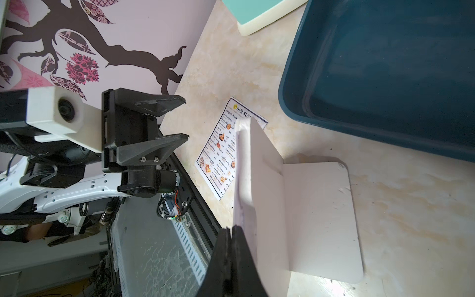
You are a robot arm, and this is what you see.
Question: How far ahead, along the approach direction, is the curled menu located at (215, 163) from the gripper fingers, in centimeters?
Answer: Approx. 30.6 cm.

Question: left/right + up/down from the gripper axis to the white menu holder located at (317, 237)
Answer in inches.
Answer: Right 5.2 in; down 5.8 in.

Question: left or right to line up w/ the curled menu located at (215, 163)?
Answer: Left.

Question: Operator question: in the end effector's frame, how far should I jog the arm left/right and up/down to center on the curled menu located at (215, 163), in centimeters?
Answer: Left 4.6 cm; down 15.2 cm.

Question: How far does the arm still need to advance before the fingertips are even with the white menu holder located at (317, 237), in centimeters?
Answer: Approx. 10.7 cm.

